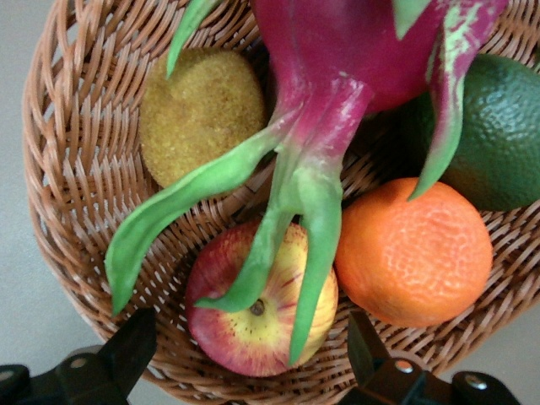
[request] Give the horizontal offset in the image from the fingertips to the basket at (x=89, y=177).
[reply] 70mm left
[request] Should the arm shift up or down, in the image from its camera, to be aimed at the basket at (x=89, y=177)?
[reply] Up
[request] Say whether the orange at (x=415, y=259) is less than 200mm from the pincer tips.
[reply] Yep
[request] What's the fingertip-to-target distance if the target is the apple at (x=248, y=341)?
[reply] 24mm
